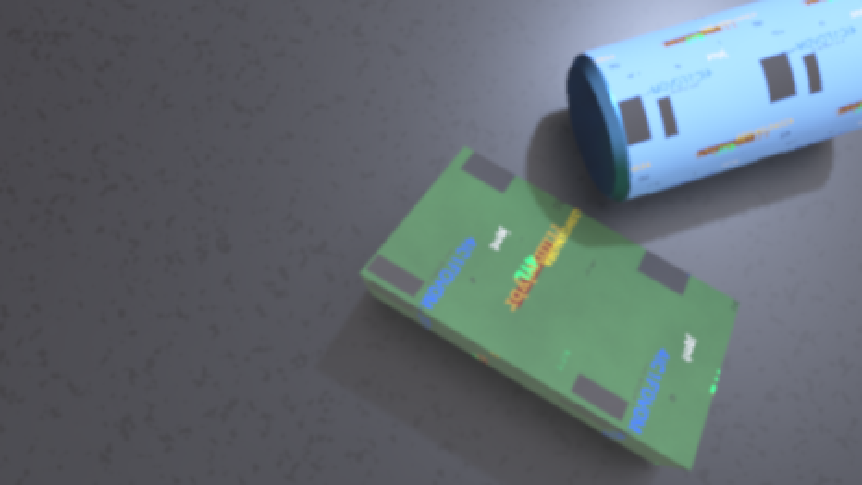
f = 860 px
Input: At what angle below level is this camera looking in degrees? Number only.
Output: 78
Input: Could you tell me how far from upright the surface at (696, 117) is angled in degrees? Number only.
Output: 62
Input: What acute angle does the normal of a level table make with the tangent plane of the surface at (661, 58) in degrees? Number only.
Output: 68
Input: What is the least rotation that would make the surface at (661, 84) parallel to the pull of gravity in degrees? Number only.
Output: 88
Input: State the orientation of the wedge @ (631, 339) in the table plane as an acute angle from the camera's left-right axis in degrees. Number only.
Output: 31
